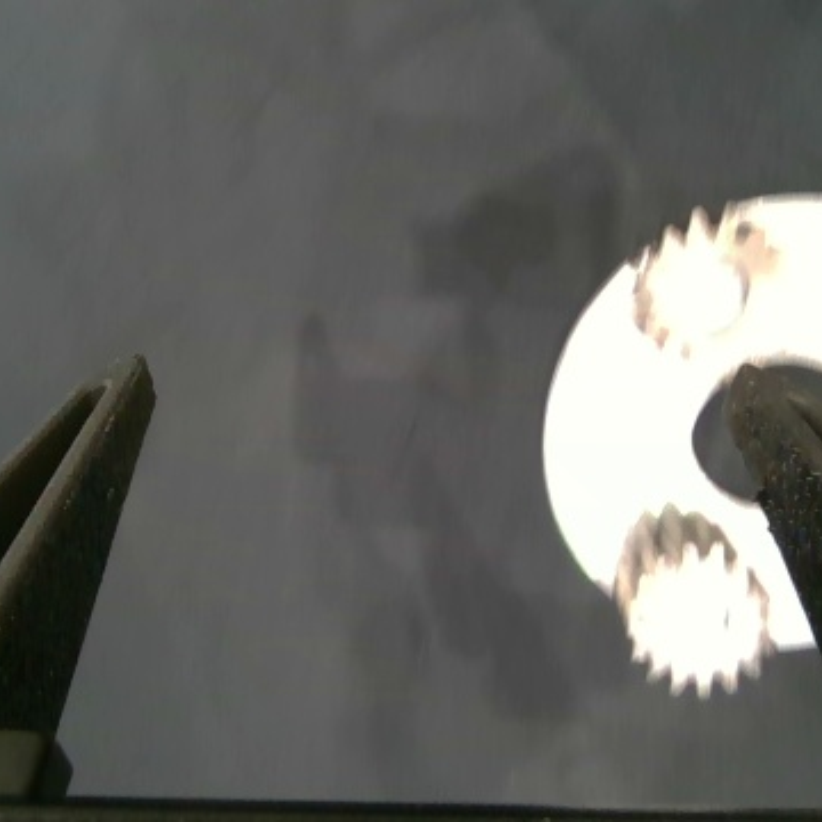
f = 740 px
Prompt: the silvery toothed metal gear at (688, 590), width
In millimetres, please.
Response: 37 millimetres

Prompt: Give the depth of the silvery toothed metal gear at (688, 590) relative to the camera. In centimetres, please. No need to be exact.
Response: 20 centimetres

